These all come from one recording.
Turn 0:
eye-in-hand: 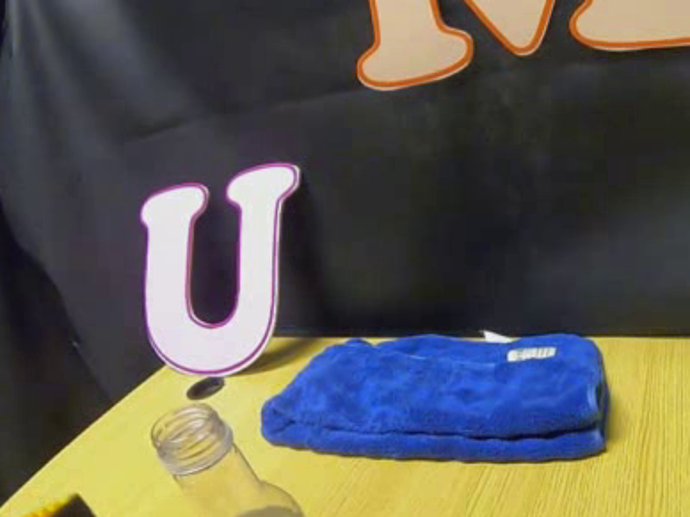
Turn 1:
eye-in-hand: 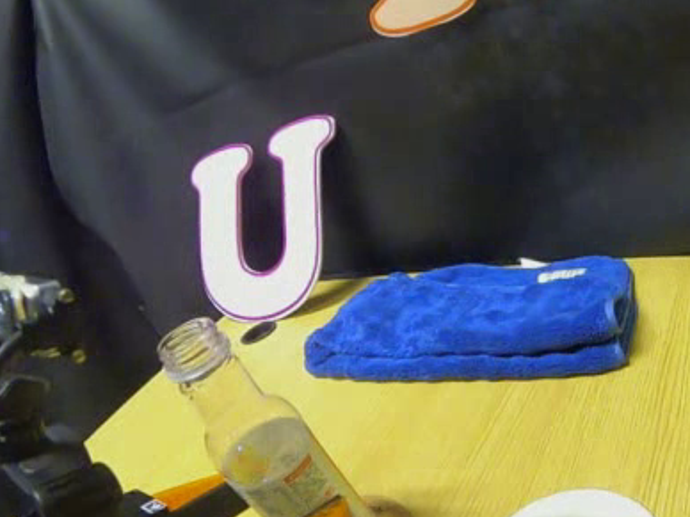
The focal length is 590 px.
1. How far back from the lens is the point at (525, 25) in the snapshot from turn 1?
The depth is 551 mm.
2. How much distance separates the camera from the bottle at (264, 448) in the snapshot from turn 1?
Close to 294 mm.
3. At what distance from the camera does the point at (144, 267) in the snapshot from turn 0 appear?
946 mm.
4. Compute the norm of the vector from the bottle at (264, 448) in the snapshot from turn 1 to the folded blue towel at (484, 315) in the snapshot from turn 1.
Around 315 mm.
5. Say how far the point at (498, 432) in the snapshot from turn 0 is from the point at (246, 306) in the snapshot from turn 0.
430 mm
